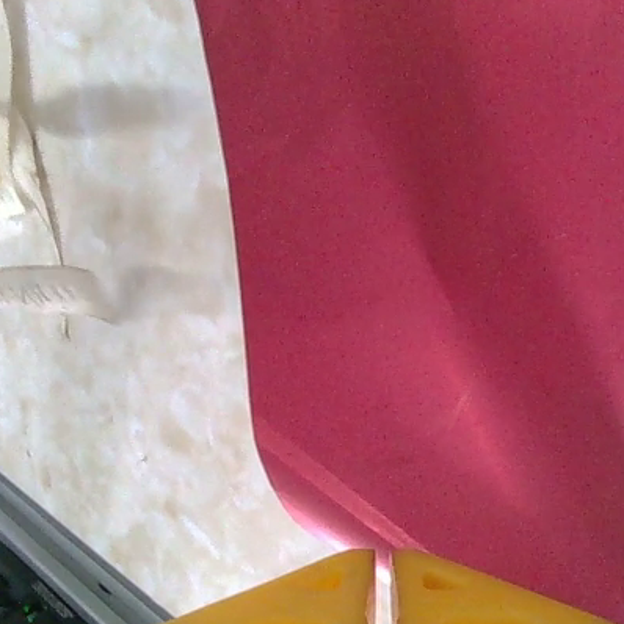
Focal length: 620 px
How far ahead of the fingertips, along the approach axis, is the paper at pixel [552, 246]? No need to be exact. Approx. 9 centimeters.
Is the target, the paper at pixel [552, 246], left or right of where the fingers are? Right.
